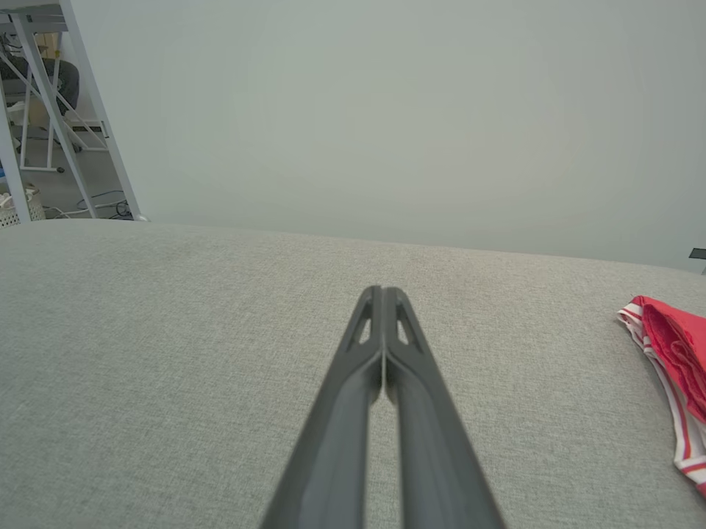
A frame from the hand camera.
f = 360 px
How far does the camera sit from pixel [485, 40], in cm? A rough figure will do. 51 centimetres
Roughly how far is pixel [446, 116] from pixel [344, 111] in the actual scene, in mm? 173 millimetres
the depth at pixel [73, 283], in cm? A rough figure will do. 40 centimetres
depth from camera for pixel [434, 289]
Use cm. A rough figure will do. 37 centimetres
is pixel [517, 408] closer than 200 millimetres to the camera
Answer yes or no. No
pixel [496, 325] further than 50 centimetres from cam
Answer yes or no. No
